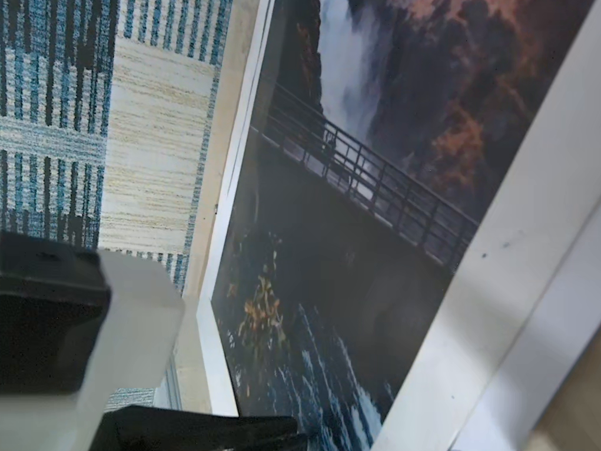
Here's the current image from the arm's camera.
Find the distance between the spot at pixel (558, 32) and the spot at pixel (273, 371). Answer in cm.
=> The distance is about 21.2 centimetres.
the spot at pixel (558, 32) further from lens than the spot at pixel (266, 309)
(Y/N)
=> N
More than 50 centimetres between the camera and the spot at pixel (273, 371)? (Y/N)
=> N
